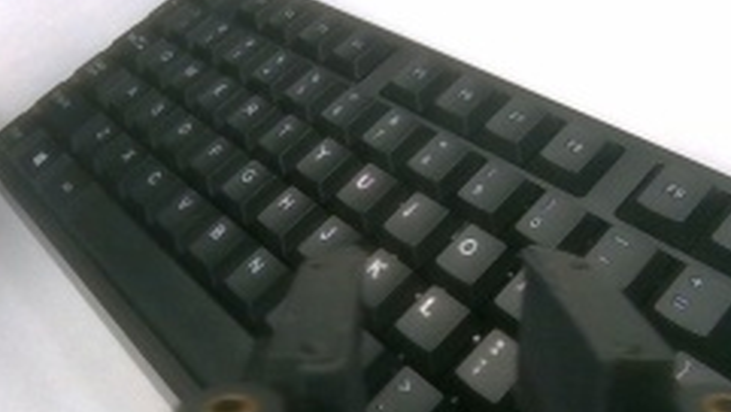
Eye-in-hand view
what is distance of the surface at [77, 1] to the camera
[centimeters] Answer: 34.6 cm.
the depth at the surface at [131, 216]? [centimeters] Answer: About 21.4 cm from the camera.
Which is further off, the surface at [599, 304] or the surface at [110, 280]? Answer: Looks like the surface at [110, 280].
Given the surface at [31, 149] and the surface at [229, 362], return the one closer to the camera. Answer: The closer one is the surface at [229, 362].
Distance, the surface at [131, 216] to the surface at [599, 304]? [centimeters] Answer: 17.0 cm or so.
